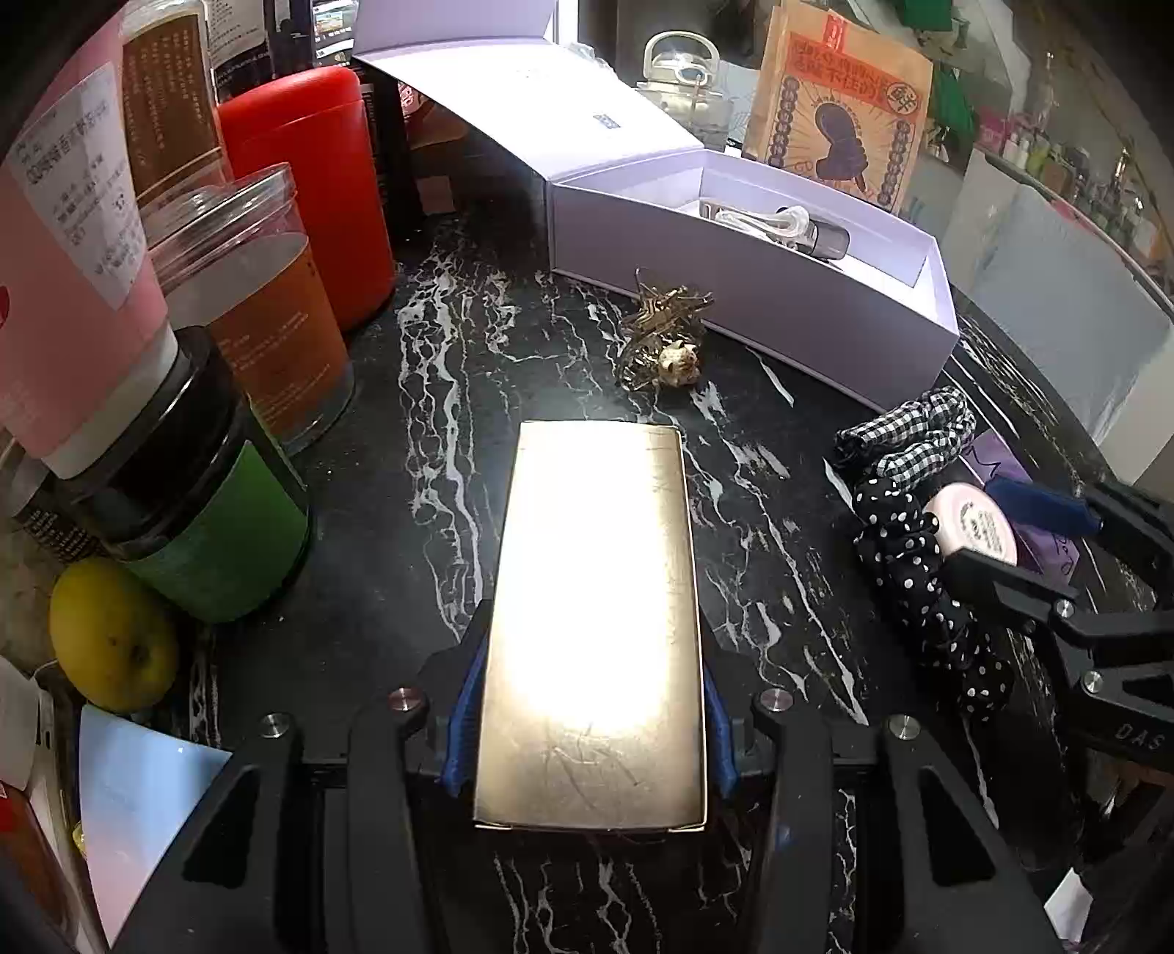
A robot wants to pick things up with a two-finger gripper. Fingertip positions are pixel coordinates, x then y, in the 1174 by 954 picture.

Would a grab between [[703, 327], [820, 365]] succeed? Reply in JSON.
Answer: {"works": false, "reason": "slips"}

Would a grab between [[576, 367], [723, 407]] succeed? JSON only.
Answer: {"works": false, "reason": "slips"}

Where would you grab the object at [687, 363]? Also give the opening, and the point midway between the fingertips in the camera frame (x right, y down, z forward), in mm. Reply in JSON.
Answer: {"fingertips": [[601, 341], [725, 368]], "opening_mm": 55, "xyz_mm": [33, -62, 186]}

